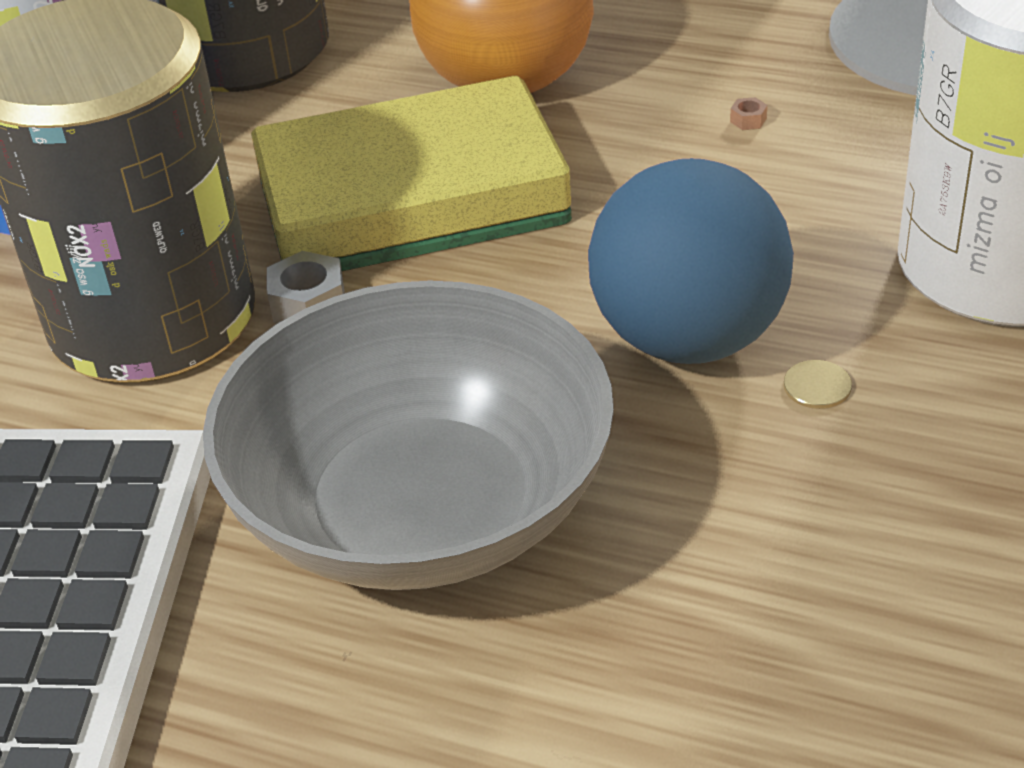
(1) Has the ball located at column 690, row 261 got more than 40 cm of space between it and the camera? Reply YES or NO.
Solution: YES
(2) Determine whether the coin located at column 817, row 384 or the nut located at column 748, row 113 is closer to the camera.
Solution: Should be the coin.
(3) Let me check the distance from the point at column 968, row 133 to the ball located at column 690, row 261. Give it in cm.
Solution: Best guess: 9.6 cm.
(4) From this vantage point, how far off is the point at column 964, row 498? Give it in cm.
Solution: I'd estimate 48.1 cm.
